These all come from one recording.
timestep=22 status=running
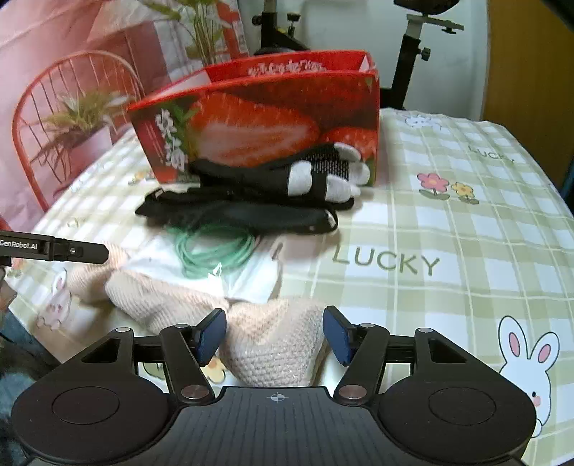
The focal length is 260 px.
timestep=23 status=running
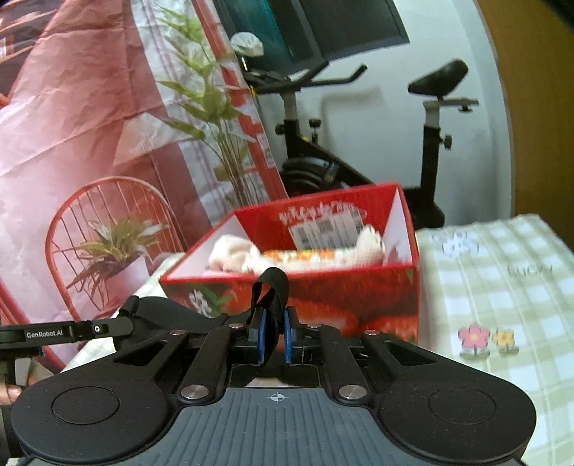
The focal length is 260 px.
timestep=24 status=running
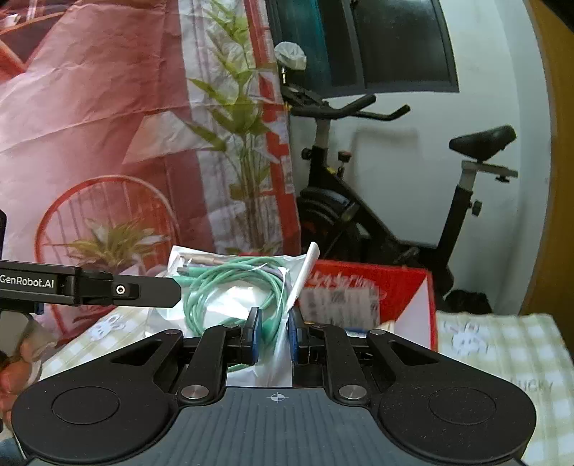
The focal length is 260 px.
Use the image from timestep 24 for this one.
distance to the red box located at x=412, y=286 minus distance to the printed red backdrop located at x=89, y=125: -13.6 centimeters
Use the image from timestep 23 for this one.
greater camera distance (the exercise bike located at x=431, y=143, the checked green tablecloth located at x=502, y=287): the exercise bike
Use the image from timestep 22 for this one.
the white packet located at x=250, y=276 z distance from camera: 21.9 centimeters
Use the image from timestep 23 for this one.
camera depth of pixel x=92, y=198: 57.7 centimeters
